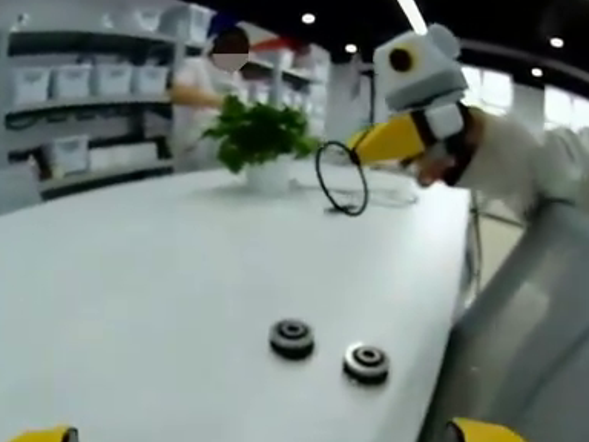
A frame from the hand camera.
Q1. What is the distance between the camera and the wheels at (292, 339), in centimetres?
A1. 28.2 cm.

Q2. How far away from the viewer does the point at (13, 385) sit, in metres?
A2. 0.177 m.

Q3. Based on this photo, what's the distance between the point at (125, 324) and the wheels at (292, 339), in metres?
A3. 0.181 m.

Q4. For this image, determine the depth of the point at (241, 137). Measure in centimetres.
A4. 92.4 cm.

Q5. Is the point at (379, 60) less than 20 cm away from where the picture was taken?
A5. No.

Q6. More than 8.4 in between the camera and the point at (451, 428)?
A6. No.

